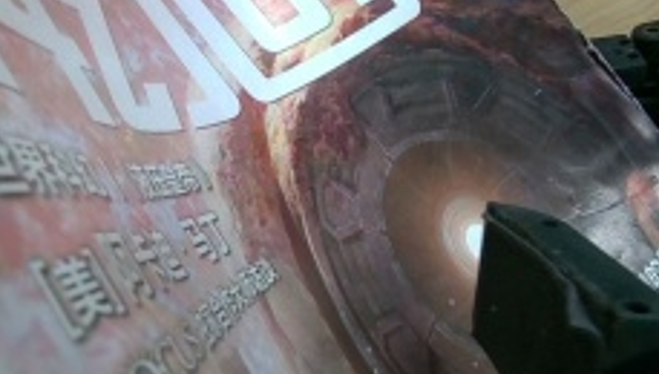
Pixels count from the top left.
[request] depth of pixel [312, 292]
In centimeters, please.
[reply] about 10.7 centimeters
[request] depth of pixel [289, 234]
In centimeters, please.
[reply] about 11.1 centimeters
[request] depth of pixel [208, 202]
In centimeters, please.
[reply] about 10.2 centimeters
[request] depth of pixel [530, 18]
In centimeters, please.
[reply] about 15.8 centimeters
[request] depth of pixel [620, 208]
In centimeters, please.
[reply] about 15.3 centimeters
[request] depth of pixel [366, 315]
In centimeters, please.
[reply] about 11.2 centimeters
